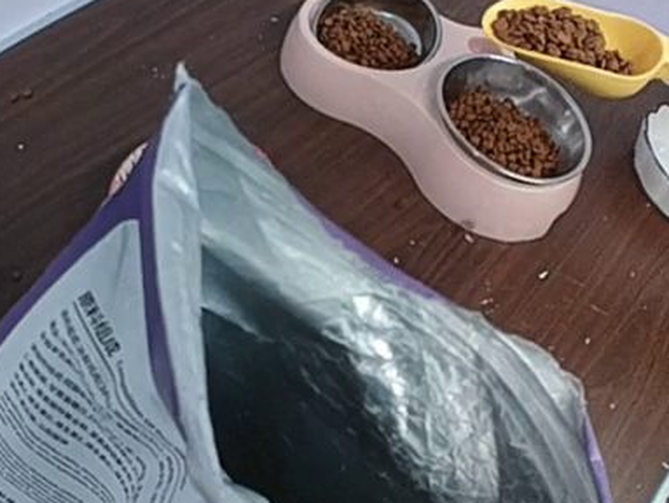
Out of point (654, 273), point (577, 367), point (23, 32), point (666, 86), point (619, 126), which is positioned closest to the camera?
point (577, 367)

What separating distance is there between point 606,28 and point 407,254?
222 millimetres

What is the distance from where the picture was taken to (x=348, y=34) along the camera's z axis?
1.681ft

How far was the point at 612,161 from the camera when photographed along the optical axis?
1.772ft

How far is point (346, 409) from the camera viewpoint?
0.134 metres

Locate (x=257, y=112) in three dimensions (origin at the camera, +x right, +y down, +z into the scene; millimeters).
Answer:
(-66, -122, 502)

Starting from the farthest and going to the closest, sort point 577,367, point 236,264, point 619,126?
point 619,126
point 577,367
point 236,264

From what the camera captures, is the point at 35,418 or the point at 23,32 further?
the point at 23,32

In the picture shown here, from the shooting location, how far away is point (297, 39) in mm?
498

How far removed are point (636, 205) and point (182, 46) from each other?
1.514 ft

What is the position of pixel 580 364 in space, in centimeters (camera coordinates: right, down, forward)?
(19.3, 8.5, 42.6)

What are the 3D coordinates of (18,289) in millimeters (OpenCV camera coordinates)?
(-232, 26, 389)

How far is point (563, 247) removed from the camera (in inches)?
18.79

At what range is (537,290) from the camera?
452 millimetres

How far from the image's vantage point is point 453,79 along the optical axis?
0.480 metres

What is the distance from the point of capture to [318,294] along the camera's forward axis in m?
0.131

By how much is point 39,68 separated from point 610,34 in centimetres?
49.3

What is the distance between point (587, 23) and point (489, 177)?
138mm

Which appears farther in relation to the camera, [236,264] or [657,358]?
[657,358]

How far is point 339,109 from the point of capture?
50.2 cm

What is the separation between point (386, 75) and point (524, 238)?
174 millimetres

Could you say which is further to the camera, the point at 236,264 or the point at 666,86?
the point at 666,86
